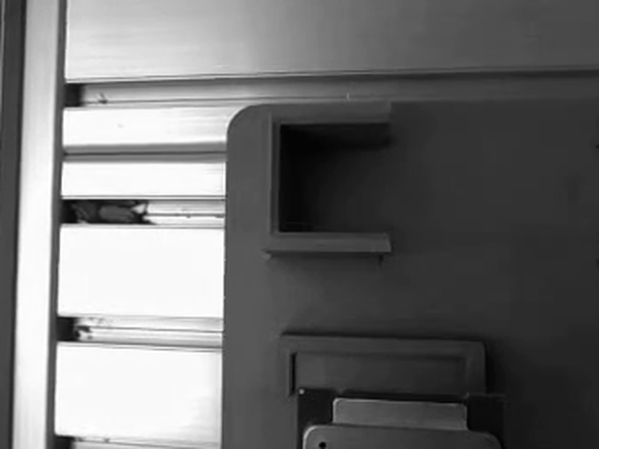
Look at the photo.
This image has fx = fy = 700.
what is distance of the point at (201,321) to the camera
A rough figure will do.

22 cm

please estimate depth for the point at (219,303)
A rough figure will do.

22 cm

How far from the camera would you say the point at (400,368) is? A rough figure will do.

20 cm

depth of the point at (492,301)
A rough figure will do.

21 cm

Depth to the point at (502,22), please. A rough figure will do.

22 cm

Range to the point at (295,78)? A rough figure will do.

23 cm

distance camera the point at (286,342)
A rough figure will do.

20 cm

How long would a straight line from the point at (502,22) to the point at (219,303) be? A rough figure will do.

12 cm

